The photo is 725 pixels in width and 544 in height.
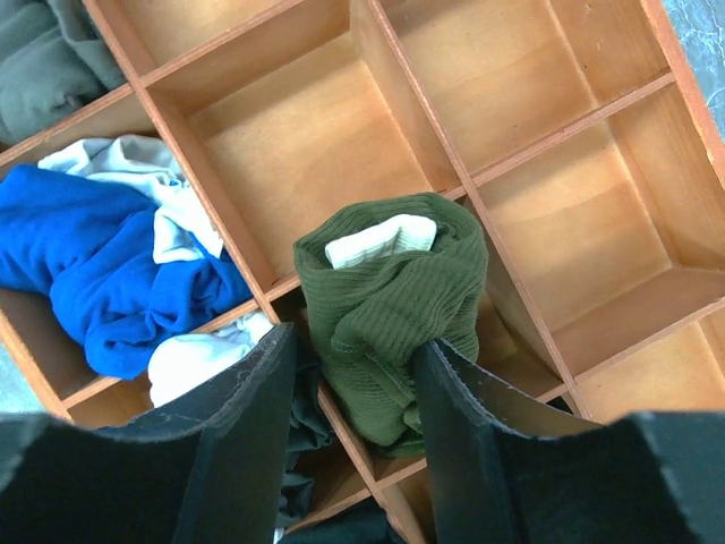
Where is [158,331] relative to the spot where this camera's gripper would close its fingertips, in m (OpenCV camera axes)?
(-0.067, -0.001, 0.002)

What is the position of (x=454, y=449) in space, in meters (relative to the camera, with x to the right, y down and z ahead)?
(0.018, 0.033, 0.083)

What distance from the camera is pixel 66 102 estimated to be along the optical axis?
0.14 m

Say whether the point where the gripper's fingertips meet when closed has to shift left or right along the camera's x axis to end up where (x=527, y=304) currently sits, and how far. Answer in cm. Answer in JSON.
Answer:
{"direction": "right", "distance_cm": 6.3}

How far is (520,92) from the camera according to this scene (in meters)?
0.20

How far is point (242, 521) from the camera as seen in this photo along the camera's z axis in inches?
3.03

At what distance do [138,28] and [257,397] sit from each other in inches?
7.21

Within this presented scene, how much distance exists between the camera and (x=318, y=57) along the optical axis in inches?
7.67

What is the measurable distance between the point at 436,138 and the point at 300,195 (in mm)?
71

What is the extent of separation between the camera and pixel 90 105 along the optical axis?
0.15m

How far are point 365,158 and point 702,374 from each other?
0.635 ft

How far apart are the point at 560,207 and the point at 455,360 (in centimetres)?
12.8

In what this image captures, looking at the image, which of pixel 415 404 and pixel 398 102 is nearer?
pixel 415 404

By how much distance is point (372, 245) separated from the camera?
0.13 meters

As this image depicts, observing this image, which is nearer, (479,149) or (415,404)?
(415,404)

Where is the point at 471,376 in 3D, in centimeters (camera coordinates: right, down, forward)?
(2.5, 2.3, 9.8)

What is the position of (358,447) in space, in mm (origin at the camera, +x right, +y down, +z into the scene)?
(-1, 66, 167)

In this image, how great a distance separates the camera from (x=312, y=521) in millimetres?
166

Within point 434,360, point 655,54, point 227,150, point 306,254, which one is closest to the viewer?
point 434,360

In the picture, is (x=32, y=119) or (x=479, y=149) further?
(x=479, y=149)

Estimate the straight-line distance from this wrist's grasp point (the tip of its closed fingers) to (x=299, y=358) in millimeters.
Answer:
22

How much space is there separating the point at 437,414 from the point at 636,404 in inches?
6.55

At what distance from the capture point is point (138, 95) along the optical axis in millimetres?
148

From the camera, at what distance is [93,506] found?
0.130 ft

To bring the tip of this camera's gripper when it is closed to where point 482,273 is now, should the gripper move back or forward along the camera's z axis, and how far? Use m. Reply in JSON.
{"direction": "back", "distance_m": 0.019}

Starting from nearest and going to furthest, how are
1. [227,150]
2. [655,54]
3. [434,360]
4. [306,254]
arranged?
[434,360] < [306,254] < [655,54] < [227,150]

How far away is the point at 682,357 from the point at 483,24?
7.18 inches
